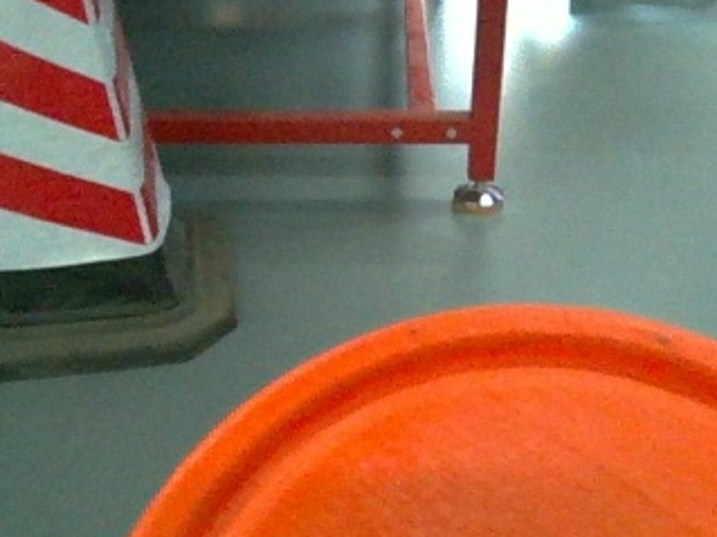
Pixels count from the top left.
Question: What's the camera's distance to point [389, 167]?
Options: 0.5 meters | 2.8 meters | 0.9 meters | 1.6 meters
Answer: 1.6 meters

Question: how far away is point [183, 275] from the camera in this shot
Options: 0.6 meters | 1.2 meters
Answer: 1.2 meters

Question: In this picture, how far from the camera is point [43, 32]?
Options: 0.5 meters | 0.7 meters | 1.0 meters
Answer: 1.0 meters

